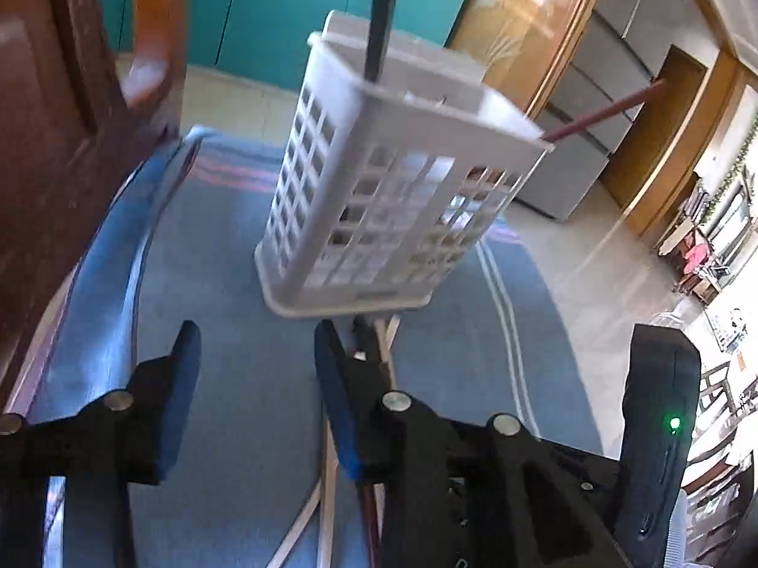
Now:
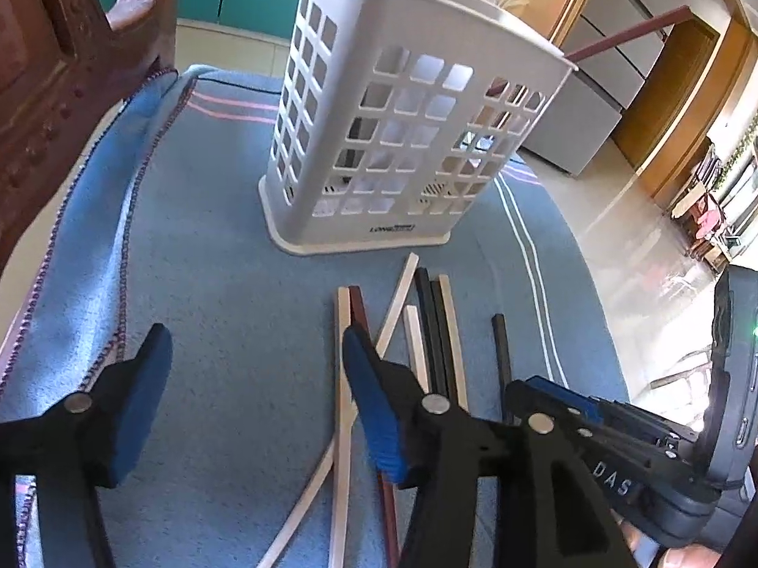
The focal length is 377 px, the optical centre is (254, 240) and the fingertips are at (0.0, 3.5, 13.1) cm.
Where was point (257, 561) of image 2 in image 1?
out of view
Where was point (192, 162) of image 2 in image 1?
[194, 229]
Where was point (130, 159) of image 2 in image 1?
[139, 225]
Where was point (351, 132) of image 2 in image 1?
[342, 216]
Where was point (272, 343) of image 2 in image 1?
[266, 395]
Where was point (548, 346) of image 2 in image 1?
[520, 395]
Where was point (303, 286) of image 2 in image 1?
[295, 345]
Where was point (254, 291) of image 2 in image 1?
[250, 348]
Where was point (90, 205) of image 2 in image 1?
[102, 269]
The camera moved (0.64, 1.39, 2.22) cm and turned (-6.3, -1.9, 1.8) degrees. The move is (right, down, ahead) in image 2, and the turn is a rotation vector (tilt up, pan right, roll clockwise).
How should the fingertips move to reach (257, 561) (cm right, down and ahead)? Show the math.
In image 1: out of view, so can't triangulate
Depth ≈ 11.1 cm
Right of the camera ≈ 0.1 cm
Down from the camera ≈ 13.0 cm
From the fingertips = (right, down, depth) - fingertips = (0.1, 13.0, 11.1) - (0.0, 3.5, 13.1) = (0.1, 9.5, -2.0) cm
Between the fingers? no
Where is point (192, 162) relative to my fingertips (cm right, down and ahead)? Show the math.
In image 1: (194, 229)
Lens distortion: too large to triangulate
Depth ≈ 22.3 cm
Right of the camera = (x - centre x) * depth / focal length = (192 - 254) * 22.3 / 377 = -3.7 cm
Down from the camera = (y - centre y) * depth / focal length = (162 - 240) * 22.3 / 377 = -4.6 cm
From the fingertips = (right, down, depth) - fingertips = (-3.7, -4.6, 22.3) - (0.0, 3.5, 13.1) = (-3.7, -8.1, 9.2) cm
Between the fingers? no
